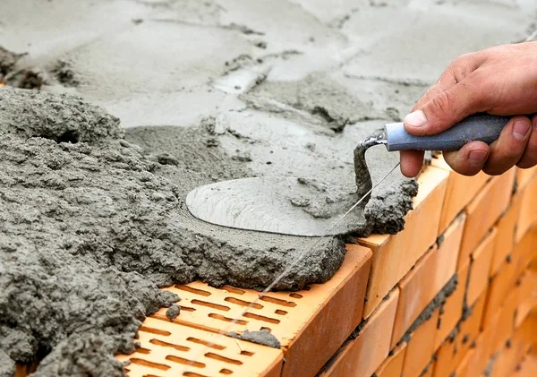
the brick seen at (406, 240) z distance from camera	108.9 cm
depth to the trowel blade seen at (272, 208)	99.2 cm
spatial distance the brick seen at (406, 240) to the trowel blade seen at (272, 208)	16.5 cm
